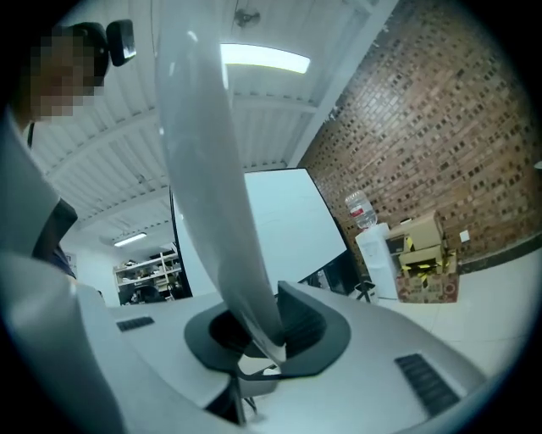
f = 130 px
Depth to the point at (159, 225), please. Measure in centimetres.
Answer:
The camera is 325.3 cm from the point at (159, 225).
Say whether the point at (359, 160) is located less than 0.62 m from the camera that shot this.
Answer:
no
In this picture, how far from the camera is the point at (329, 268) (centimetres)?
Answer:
Maybe 189.6 cm.
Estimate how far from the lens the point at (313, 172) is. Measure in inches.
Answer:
Roughly 87.2 in from the viewpoint.
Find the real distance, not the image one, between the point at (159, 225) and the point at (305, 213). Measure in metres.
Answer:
I get 4.376 m.
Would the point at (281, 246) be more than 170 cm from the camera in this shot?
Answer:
no
